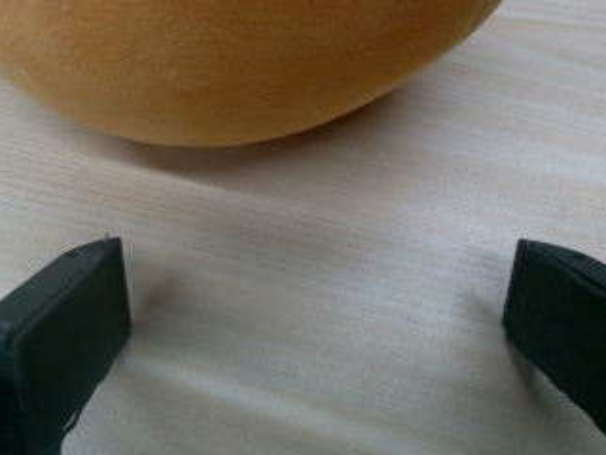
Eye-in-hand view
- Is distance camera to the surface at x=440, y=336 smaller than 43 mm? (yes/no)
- no
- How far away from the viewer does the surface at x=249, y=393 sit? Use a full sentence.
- The camera is separated from the surface at x=249, y=393 by 93 mm.
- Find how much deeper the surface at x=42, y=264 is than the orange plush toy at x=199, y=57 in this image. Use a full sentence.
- The depth gap between the orange plush toy at x=199, y=57 and the farther surface at x=42, y=264 is 34 mm.
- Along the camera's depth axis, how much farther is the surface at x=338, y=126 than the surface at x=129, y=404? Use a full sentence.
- The depth offset of the surface at x=338, y=126 relative to the surface at x=129, y=404 is 39 mm.
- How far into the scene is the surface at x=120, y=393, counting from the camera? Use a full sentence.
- In this image, the depth of the surface at x=120, y=393 is roughly 92 mm.
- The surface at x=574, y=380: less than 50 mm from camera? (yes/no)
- no
